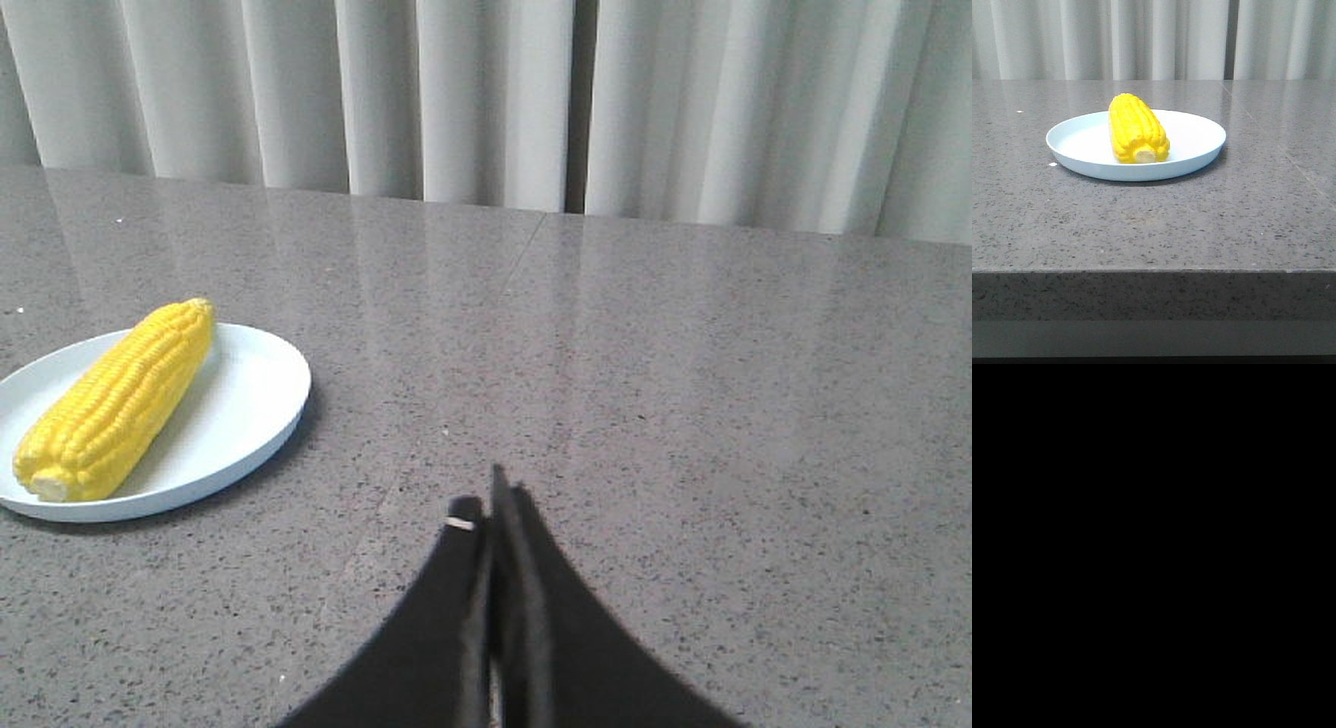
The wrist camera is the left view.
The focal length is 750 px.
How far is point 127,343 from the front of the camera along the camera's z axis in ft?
1.432

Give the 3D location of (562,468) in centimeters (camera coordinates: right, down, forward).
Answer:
(4.4, 6.6, 40.8)

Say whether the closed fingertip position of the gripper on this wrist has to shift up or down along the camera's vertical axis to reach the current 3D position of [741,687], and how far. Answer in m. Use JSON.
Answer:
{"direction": "down", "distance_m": 0.100}

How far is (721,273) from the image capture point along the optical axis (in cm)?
64.1

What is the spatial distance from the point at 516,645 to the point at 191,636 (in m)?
0.279

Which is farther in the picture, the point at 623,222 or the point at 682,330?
the point at 623,222

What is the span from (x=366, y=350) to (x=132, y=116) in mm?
575

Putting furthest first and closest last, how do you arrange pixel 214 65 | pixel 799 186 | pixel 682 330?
pixel 214 65
pixel 799 186
pixel 682 330

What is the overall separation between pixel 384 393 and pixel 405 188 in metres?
0.432

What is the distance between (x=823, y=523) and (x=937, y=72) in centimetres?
49.3

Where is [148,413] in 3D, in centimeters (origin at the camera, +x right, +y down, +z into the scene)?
(-17.6, 3.5, 39.9)

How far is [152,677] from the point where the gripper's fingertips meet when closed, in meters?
0.241

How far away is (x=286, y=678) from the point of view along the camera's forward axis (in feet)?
0.964

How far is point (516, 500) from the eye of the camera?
11.0 centimetres

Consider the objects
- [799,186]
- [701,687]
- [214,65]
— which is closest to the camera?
[701,687]

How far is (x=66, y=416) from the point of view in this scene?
1.243 ft

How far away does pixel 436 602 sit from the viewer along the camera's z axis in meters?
0.082

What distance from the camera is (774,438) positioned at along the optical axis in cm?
43.3

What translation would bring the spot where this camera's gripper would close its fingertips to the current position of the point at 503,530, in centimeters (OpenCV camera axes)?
(0.0, -0.8, -1.7)

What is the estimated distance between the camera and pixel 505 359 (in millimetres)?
512

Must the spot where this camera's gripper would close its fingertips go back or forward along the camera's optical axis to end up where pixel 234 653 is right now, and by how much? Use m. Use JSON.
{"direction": "forward", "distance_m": 0.187}

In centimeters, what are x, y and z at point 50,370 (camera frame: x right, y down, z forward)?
(-26.9, 1.5, 47.2)

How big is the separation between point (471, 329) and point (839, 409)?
0.815 feet

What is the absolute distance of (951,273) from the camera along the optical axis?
2.102 feet

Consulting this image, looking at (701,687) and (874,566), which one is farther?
(874,566)

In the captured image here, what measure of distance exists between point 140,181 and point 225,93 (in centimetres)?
14.5

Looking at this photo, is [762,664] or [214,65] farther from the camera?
[214,65]
